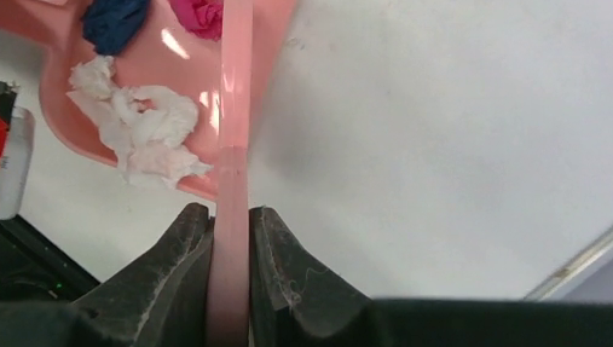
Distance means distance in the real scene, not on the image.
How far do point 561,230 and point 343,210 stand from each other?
0.147 m

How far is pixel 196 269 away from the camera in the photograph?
3.81 inches

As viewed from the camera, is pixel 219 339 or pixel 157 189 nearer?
pixel 219 339

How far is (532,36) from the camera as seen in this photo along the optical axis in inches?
13.25

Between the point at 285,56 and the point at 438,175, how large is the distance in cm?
12.7

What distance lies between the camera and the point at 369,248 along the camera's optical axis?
1.212 ft

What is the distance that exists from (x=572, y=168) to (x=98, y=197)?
1.030 feet

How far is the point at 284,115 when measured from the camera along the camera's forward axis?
337 mm

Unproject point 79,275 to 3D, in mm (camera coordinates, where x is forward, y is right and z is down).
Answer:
(362, -163, 73)

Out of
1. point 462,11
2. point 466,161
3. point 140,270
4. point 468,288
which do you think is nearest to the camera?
point 140,270

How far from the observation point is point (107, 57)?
31.3 centimetres

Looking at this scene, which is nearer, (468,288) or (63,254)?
(63,254)

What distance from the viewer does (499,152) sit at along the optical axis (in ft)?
1.171

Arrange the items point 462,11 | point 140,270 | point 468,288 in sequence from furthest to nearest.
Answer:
point 468,288, point 462,11, point 140,270

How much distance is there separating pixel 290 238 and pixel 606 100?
0.310 metres

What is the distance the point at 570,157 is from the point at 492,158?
0.050 metres

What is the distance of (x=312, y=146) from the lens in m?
0.345

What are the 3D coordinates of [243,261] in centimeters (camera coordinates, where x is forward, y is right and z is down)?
(11.5, -1.4, 1.9)

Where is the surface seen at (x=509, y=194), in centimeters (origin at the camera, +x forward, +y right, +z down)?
(36.6, 13.2, 1.3)

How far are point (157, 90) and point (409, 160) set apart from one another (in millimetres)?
169

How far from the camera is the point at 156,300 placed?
7.9cm

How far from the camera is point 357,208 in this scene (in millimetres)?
360

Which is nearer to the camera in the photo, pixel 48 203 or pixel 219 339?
pixel 219 339
